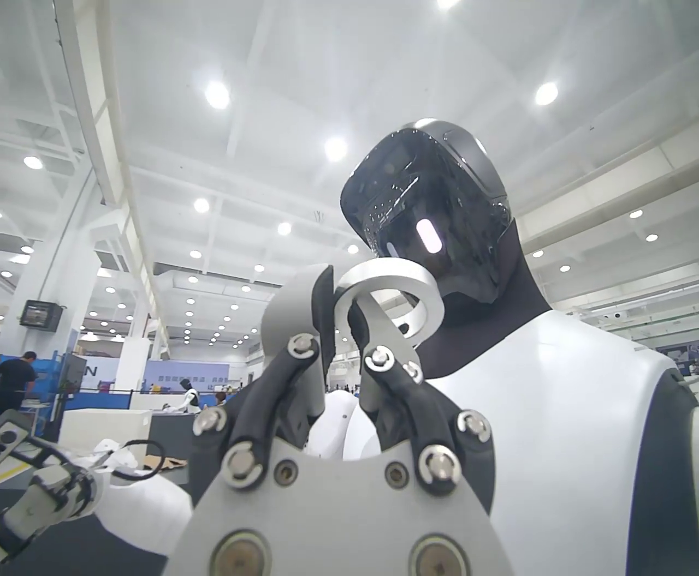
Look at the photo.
depth of the point at x=543, y=155
In feet, please. Tell me briefly. Answer: The point at x=543, y=155 sits about 16.1ft away.
Estimate depth: the point at x=592, y=208. In feet, please. Tell me briefly. Answer: The point at x=592, y=208 sits about 17.0ft away.
Depth reading at the point at x=171, y=251? In feet, please. Tell me briefly. Answer: Depth: 22.9ft.
Determine the distance from the point at x=171, y=251 to the point at x=543, y=155. In feet, please. Tell me briefly. Answer: roughly 29.5ft
Tell me if the point at x=233, y=173 is beyond 9ft from the camera. Answer yes or no. Answer: yes
